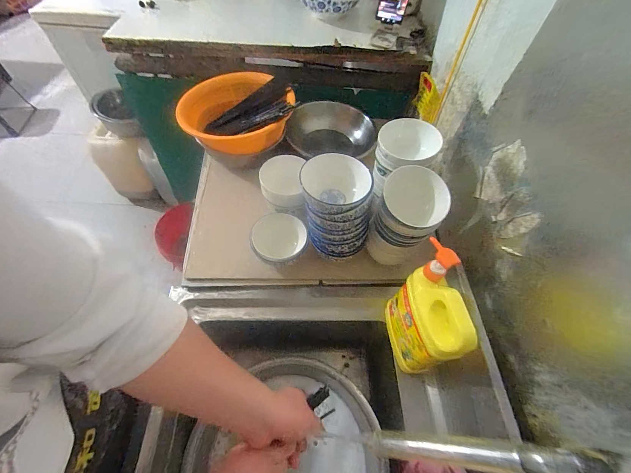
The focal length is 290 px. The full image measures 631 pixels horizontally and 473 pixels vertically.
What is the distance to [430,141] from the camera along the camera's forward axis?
600 millimetres

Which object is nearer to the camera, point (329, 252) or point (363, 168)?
point (363, 168)

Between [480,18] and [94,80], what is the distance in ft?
5.173

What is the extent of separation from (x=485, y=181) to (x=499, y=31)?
288mm

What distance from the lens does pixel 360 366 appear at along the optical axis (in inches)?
30.58

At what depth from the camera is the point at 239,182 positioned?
31.35 inches

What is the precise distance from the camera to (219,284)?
638mm

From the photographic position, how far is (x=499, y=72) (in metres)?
0.540

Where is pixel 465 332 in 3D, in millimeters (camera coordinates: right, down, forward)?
(213, 138, 413)

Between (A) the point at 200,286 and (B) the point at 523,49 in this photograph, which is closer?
(B) the point at 523,49

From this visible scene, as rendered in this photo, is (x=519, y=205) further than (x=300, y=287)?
No

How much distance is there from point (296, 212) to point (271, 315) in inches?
9.74

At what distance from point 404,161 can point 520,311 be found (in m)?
0.321

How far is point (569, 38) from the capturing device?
0.415 metres

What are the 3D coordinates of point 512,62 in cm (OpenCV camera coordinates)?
(34.8, -30.7, 51.2)

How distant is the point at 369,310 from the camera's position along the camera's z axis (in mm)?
645

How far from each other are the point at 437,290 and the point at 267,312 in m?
0.352

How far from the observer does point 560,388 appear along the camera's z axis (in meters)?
0.387

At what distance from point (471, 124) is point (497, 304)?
0.371m

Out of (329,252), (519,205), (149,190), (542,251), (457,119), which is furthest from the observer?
(149,190)

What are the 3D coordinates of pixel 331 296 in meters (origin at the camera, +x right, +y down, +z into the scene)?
(0.036, 0.137, 0.653)

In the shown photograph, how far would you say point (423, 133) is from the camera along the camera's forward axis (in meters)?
0.603

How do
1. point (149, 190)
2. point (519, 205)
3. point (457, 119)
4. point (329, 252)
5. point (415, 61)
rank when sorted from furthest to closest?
point (149, 190)
point (415, 61)
point (457, 119)
point (329, 252)
point (519, 205)
